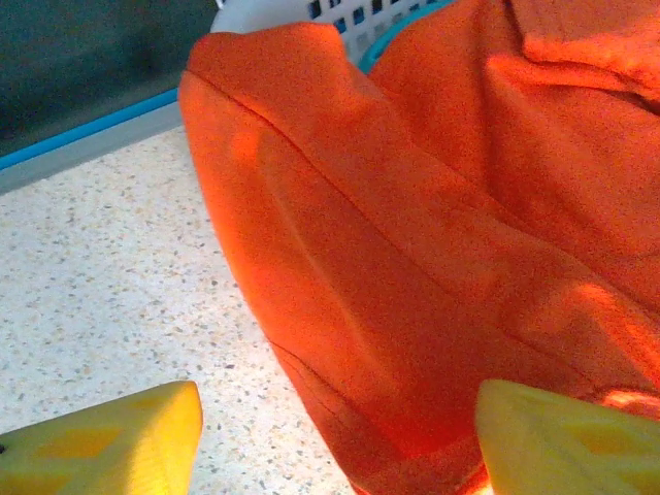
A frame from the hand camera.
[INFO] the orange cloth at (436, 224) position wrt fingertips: right 35 mm, then up 18 mm, then forward 64 mm
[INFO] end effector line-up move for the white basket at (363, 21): right 13 mm, then up 86 mm
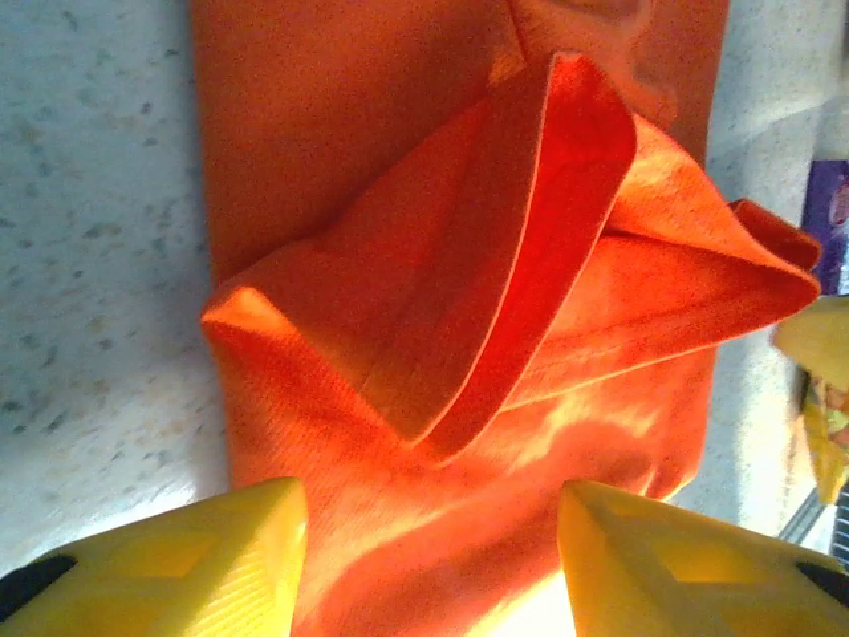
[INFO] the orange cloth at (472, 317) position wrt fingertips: right 7 mm, then up 29 mm, then forward 18 mm
